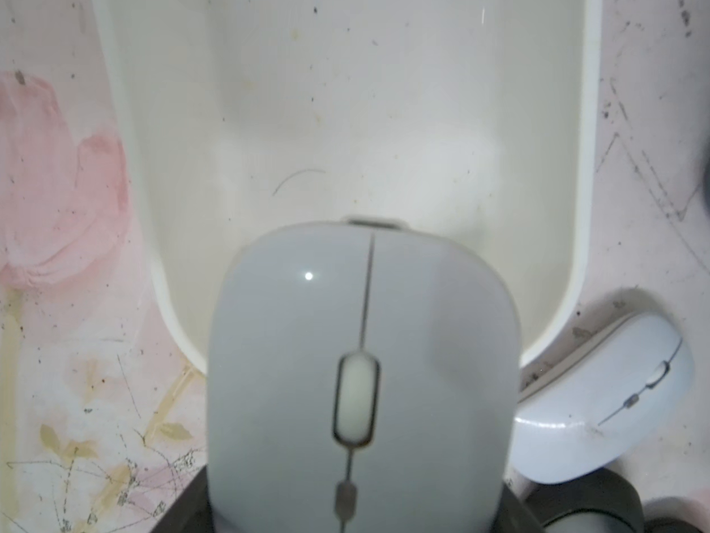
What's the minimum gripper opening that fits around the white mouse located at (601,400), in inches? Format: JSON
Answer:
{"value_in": 2}
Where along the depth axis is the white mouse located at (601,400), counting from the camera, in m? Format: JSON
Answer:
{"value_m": 0.20}
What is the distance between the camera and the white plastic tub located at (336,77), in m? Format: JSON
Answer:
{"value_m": 0.18}
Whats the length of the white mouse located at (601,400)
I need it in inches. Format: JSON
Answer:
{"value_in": 4}
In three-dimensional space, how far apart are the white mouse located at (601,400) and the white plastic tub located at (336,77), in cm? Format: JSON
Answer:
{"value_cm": 20}
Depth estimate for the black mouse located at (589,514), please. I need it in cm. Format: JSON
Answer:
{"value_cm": 21}
